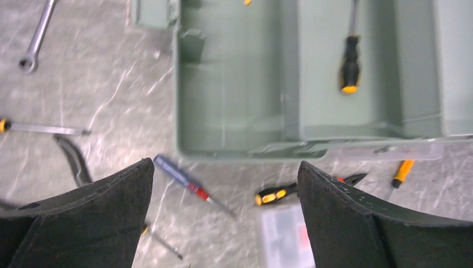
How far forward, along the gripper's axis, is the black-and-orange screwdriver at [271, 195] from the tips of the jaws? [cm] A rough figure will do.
10 cm

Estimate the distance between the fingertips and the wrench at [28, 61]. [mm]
373 mm

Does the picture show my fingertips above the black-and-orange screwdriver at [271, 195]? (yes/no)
Yes

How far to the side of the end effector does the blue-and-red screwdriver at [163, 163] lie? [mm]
108 mm to the left

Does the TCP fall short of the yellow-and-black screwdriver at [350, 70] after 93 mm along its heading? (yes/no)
Yes

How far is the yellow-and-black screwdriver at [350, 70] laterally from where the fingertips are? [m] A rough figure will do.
0.16 m to the right

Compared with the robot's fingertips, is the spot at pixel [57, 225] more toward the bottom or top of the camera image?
Bottom

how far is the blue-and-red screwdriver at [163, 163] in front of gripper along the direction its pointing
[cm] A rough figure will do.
12 cm

